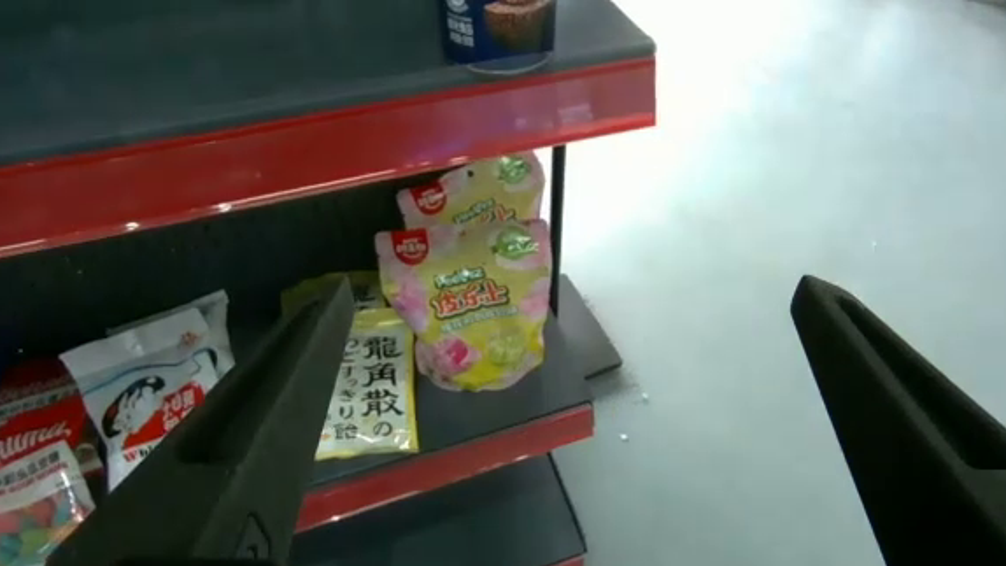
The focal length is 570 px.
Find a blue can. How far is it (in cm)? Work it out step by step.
Position in the image: (498, 32)
Edges: (444, 36), (554, 36)
Apparent span = 554 - 444 = 110 px
Actual span: about 6.0 cm
Depth = focal length * actual span / apparent span = 570 * 6.0 / 110 = 31.1 cm
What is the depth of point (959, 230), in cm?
161.9
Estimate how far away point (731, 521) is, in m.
1.100
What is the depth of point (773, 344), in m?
1.338
